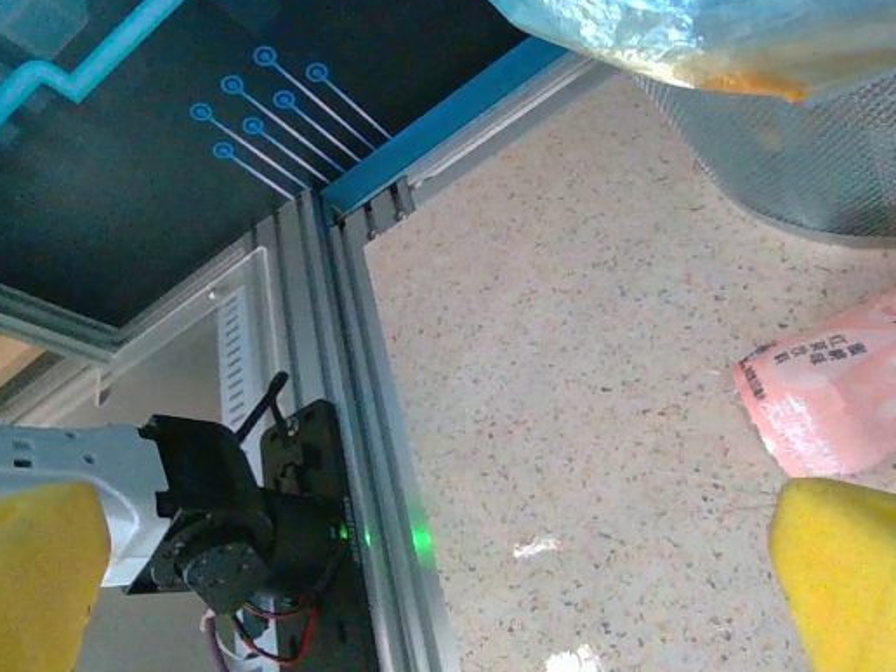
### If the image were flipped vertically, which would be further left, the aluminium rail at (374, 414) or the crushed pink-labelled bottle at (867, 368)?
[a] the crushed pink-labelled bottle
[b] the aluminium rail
b

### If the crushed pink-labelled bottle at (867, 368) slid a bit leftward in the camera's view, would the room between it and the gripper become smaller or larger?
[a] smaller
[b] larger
a

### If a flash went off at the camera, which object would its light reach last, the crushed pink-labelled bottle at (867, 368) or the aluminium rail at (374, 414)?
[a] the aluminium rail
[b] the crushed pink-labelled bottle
a

